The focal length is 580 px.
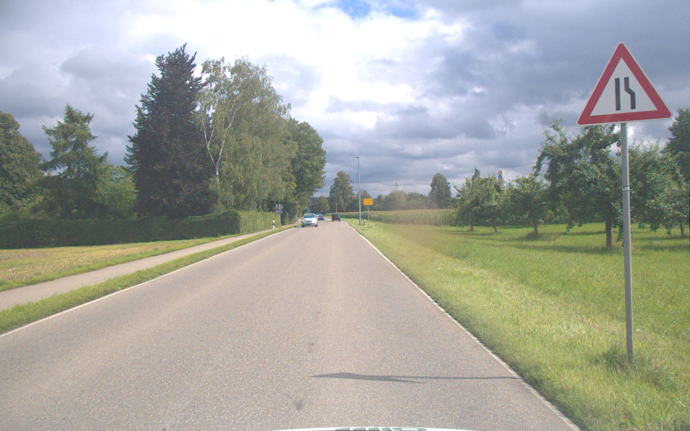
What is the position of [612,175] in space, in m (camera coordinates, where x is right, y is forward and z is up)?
(13.12, 29.07, 1.74)

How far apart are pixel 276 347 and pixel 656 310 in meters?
6.21

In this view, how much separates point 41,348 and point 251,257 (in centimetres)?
1323

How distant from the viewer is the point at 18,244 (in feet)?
211

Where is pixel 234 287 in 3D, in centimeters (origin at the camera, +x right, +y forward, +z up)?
(-241, 1198, -149)

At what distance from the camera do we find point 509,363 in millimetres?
5819

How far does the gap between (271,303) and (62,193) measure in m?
68.6

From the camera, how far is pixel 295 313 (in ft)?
29.5

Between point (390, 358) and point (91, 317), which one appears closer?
point (390, 358)

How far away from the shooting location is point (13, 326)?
8.21 meters

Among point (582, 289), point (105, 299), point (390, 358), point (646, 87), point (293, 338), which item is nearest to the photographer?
point (646, 87)

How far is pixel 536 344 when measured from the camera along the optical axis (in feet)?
20.5

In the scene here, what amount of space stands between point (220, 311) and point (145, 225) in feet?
190

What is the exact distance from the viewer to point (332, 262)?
1780cm

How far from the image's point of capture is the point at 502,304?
9.65 m

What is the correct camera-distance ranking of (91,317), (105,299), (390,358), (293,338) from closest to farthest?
(390,358)
(293,338)
(91,317)
(105,299)

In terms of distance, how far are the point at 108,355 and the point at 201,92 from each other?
62.8 m

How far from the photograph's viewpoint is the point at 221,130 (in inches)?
2548

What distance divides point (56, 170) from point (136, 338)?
227 feet

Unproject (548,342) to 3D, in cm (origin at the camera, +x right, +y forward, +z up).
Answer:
(222, 652, -139)

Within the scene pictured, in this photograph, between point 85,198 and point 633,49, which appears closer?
point 633,49

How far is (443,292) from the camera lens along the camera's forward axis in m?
10.5

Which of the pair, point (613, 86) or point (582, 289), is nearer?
point (613, 86)
